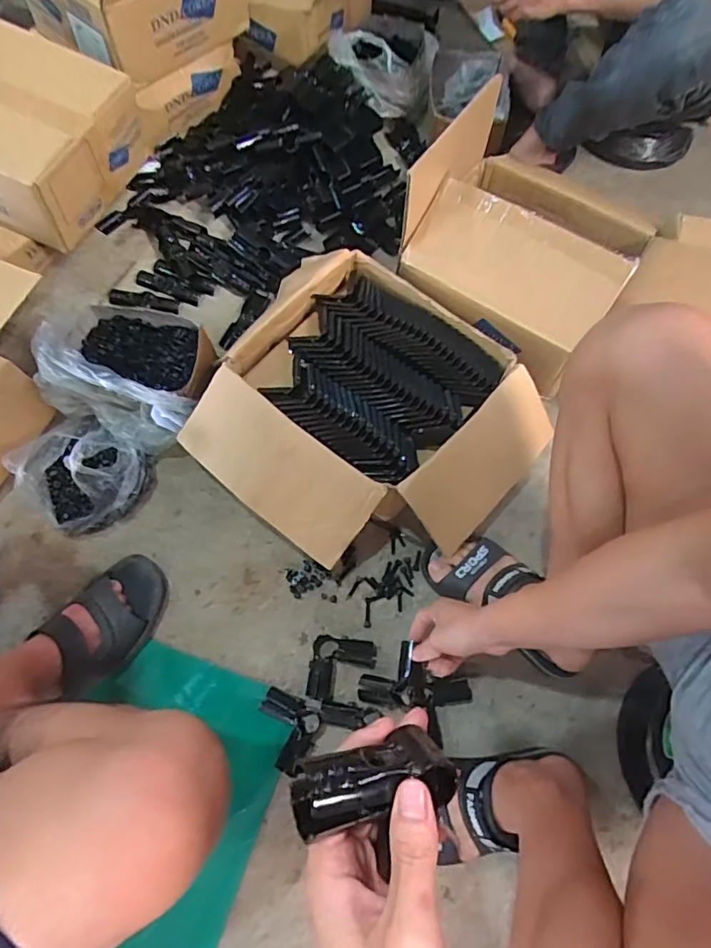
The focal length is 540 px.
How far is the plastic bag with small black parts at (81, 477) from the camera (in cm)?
78.3
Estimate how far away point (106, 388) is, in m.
0.794
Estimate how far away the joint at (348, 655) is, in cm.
70.9
